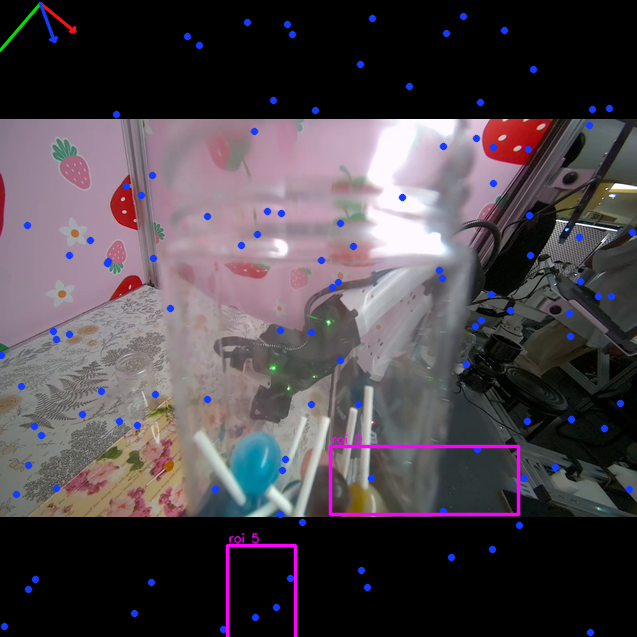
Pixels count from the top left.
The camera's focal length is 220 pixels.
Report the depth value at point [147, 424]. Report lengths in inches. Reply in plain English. The distance between the lens and point [147, 424] is 16.8 inches.
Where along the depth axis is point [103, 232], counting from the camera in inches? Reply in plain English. The distance between the lens and point [103, 232] is 24.2 inches.
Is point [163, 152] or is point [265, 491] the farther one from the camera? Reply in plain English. Checking point [163, 152] against point [265, 491], the farther from the camera turns out to be point [163, 152].
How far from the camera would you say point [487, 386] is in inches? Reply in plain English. In camera coordinates, point [487, 386] has a depth of 29.3 inches.
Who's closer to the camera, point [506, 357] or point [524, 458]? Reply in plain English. Of the two, point [506, 357] and point [524, 458], the one nearest the camera is point [524, 458].
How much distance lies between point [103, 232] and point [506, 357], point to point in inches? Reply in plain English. The actual distance between point [103, 232] and point [506, 357] is close to 49.3 inches.
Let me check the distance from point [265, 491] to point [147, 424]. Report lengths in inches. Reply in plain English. The distance of point [265, 491] from point [147, 424] is about 19.1 inches.
